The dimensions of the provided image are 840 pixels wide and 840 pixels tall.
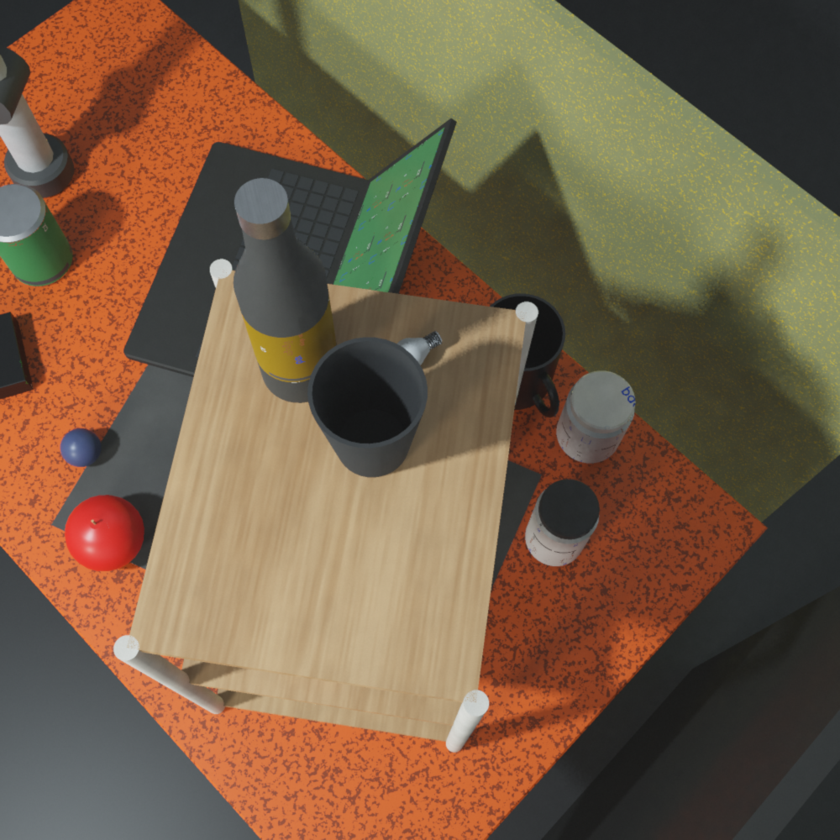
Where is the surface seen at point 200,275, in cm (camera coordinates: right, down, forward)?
(-25.8, -16.9, 124.6)

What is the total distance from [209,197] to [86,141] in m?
0.18

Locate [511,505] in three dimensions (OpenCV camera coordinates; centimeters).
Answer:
(10.0, 9.3, 116.2)

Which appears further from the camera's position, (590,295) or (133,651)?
(590,295)

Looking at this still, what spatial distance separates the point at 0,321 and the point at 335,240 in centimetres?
39.4

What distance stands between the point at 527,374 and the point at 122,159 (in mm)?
594

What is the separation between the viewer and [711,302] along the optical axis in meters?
1.27

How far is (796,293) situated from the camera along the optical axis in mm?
1136

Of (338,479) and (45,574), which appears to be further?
(45,574)

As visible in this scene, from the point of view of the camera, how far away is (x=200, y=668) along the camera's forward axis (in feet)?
2.98

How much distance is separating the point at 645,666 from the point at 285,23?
1.17 meters

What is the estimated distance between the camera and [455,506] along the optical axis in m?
0.78

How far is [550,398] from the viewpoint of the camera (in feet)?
3.67

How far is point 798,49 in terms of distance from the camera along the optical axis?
2.20m

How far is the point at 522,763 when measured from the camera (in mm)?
1068

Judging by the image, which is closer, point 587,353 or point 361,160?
point 587,353

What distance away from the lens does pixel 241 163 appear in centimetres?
130.2

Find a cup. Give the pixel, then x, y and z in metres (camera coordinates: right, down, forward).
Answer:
(368, 403), at (-0.038, -0.012, 0.790)

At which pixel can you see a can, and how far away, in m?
(31, 237), 1.163 m
